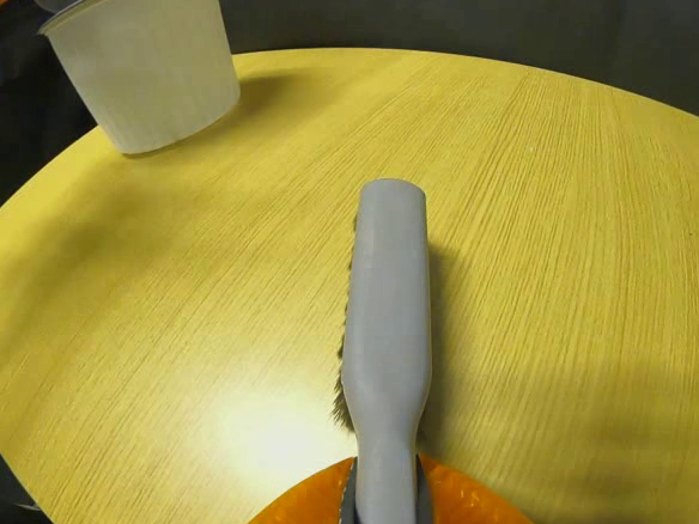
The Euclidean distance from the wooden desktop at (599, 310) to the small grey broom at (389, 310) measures 11.9 centimetres.
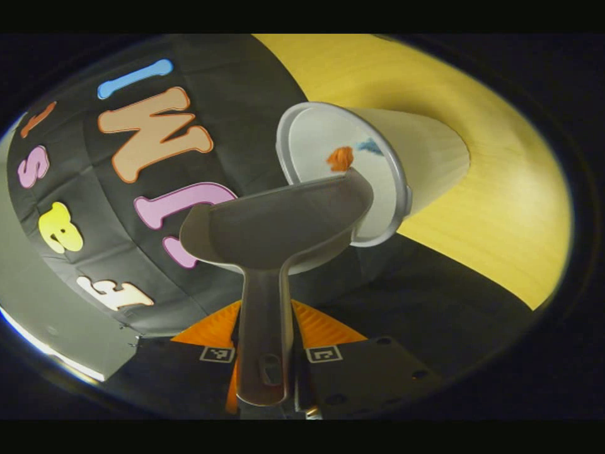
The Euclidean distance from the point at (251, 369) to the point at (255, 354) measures 0.9 centimetres.
